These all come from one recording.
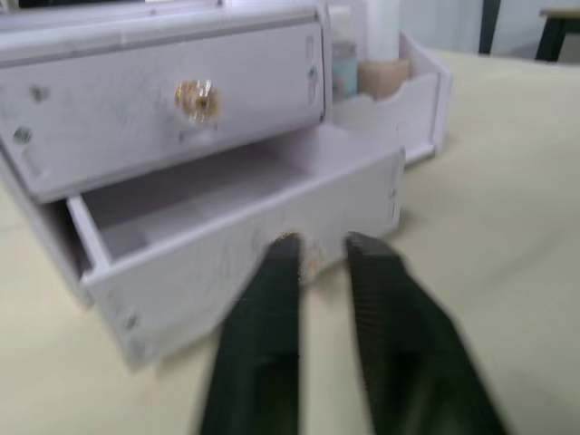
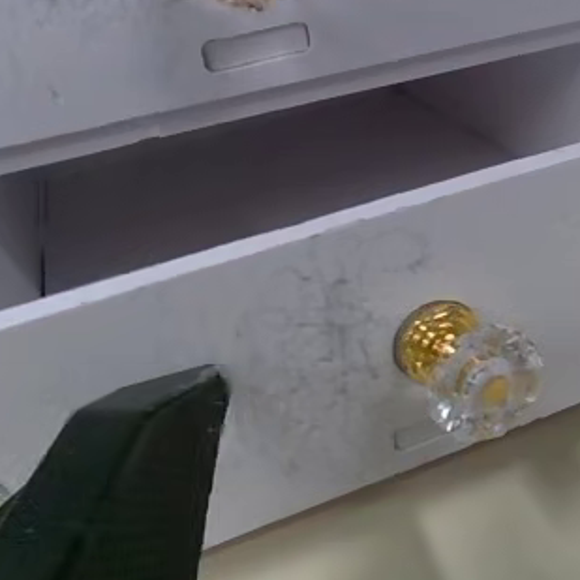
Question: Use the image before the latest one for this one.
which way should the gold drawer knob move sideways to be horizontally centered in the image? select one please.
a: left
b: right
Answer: b

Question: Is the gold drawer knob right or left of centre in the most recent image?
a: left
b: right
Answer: b

